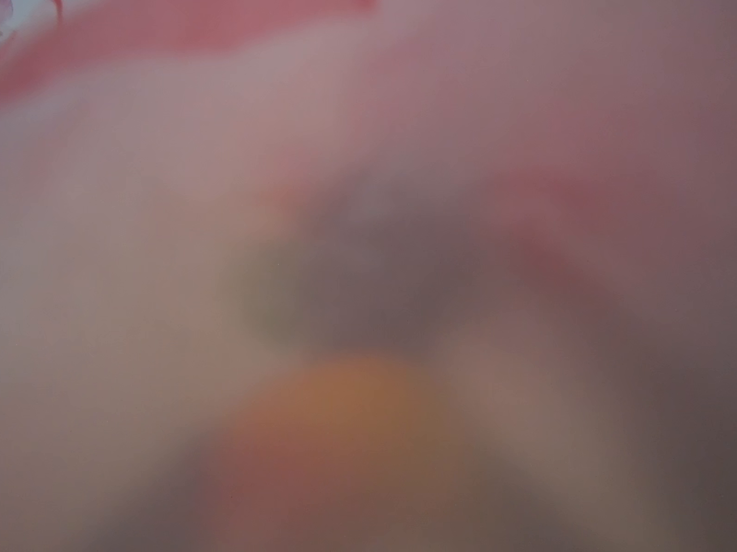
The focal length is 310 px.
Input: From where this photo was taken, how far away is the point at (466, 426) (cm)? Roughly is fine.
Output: 12 cm
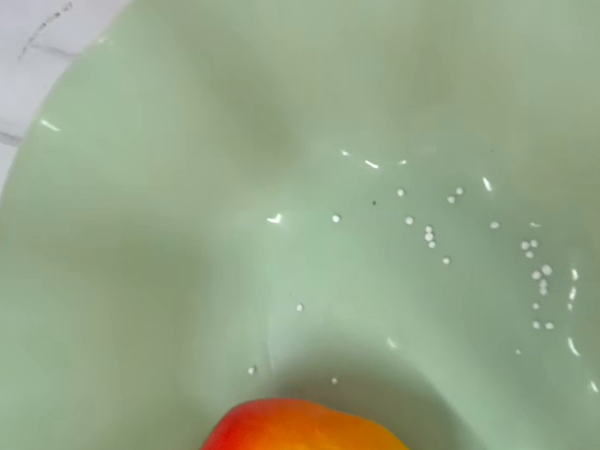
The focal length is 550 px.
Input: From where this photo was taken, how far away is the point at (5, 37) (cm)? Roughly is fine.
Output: 23 cm
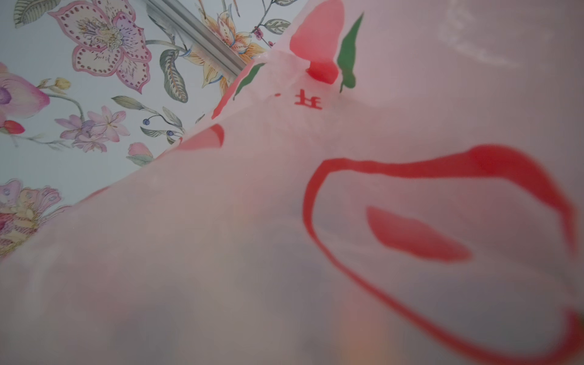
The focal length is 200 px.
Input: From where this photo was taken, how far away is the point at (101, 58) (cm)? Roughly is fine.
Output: 38 cm
